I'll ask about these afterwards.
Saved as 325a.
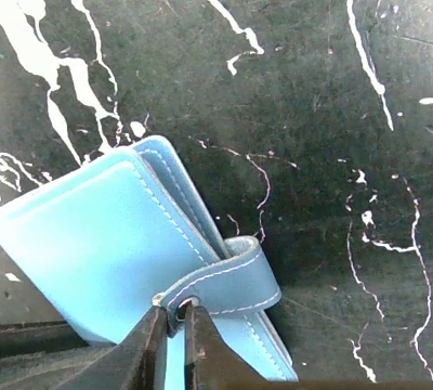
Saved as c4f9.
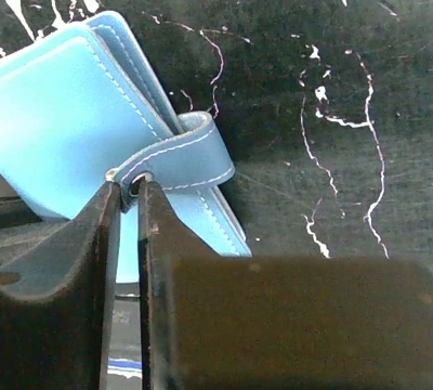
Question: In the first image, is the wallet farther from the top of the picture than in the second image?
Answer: Yes

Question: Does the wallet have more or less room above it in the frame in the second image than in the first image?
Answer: Less

